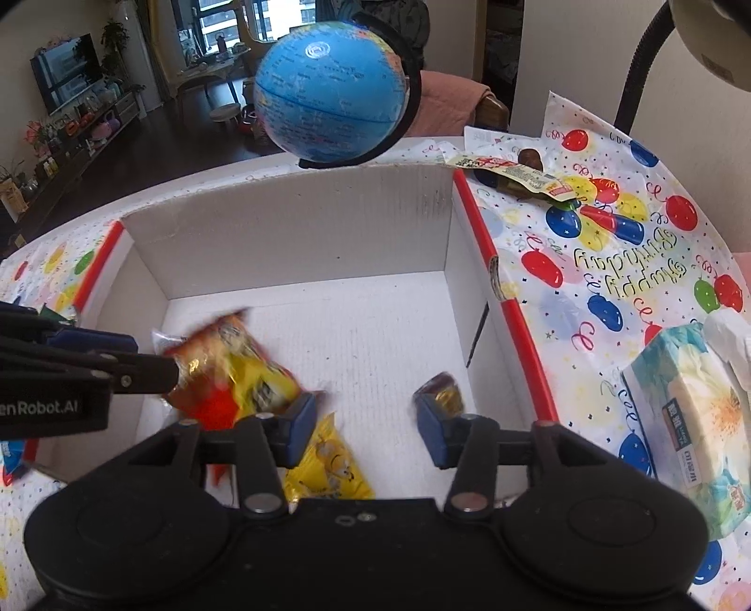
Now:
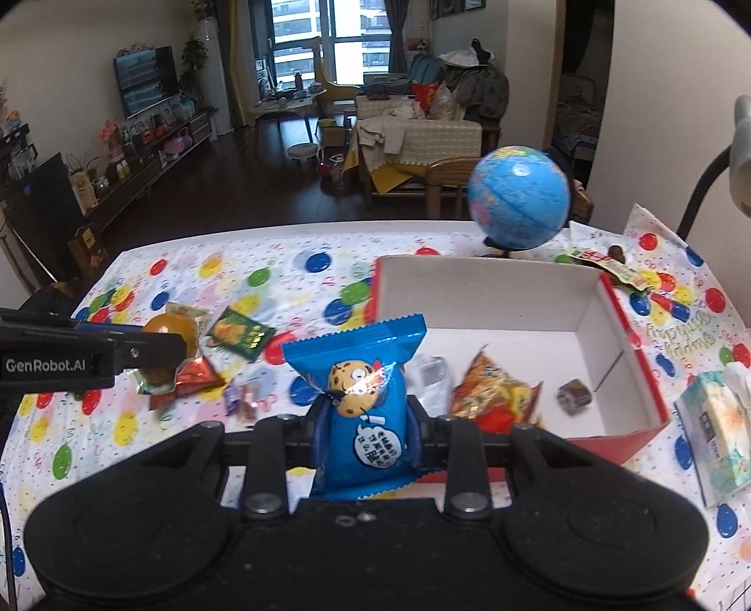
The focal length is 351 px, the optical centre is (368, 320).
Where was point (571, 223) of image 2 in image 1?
[469, 129]
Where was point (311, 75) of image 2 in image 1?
[237, 37]
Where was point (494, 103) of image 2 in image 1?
[414, 32]
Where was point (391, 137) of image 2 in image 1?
hidden
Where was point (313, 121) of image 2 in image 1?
[240, 82]
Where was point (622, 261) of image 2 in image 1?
[537, 167]
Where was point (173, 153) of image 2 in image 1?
[100, 139]
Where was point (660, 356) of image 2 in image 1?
[596, 298]
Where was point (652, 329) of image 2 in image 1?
[584, 257]
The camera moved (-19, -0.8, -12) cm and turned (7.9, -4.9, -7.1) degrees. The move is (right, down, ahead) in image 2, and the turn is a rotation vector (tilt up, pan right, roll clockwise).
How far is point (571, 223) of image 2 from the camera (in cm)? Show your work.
Same point in image 1: (469, 129)
Lens distortion: too large to triangulate
Estimated depth: about 61.1 cm
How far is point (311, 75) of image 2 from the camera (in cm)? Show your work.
Same point in image 1: (237, 37)
Lens distortion: too large to triangulate
Estimated depth: about 378.4 cm
